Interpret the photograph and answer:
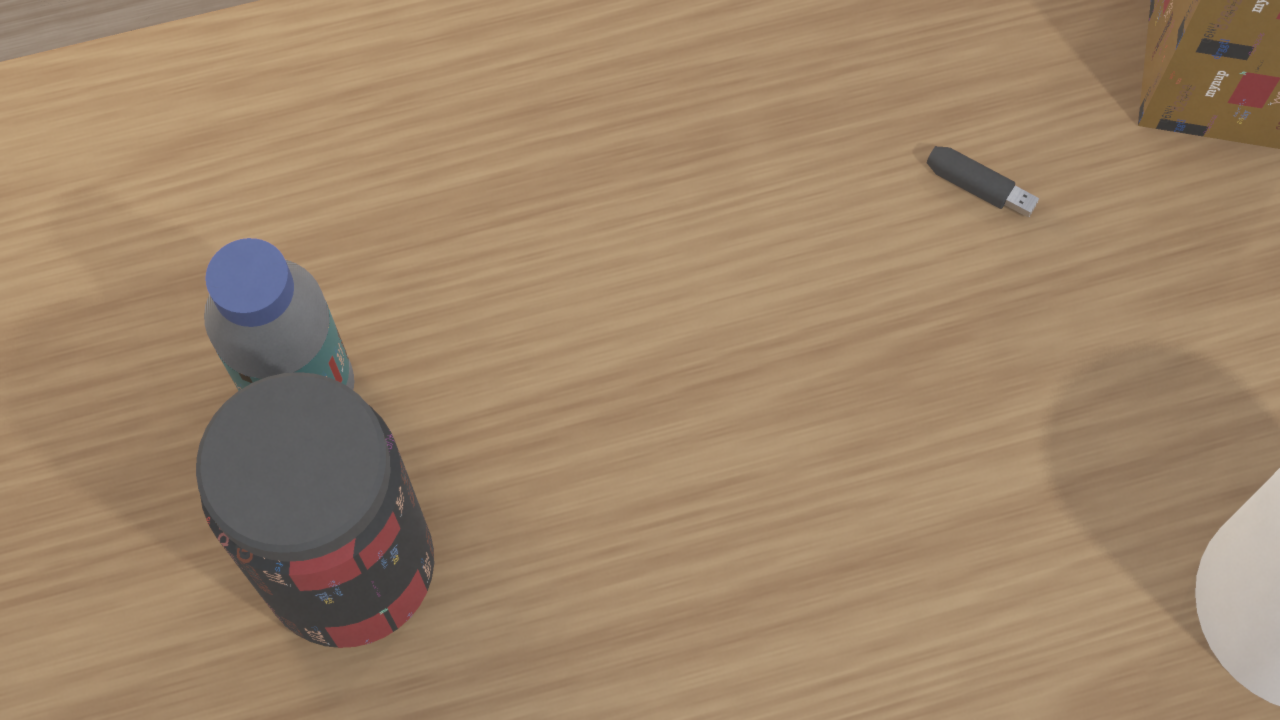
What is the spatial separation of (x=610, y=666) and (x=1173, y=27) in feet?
1.162

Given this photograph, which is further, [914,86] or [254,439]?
[914,86]

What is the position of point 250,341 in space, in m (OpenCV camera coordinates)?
(-0.145, -0.007, 0.692)

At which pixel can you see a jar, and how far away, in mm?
[316,508], 620 mm

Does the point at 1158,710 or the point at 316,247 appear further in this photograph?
the point at 316,247

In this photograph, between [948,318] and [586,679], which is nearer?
[586,679]

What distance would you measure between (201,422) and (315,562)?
16.7 centimetres

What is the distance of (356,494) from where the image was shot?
2.040 ft

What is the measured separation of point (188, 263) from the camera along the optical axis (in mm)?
802

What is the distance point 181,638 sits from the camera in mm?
741

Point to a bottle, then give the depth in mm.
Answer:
(270,316), 681 mm

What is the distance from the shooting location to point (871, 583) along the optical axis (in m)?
0.748

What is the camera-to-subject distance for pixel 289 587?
649mm

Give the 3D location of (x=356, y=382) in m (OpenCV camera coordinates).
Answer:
(-0.119, 0.009, 0.781)

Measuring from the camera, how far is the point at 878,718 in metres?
0.728

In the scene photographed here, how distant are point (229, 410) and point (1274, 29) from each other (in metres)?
0.433

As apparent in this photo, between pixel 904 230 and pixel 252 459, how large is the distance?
1.041ft

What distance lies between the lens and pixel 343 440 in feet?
2.063

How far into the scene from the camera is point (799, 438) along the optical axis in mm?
771
